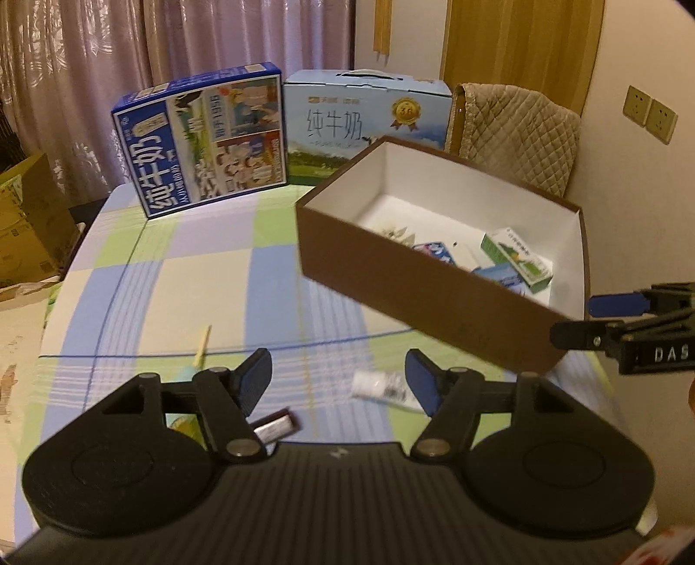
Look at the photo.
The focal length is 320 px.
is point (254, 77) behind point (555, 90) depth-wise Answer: no
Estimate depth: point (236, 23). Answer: approximately 38.3 in
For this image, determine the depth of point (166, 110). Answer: approximately 15.7 in
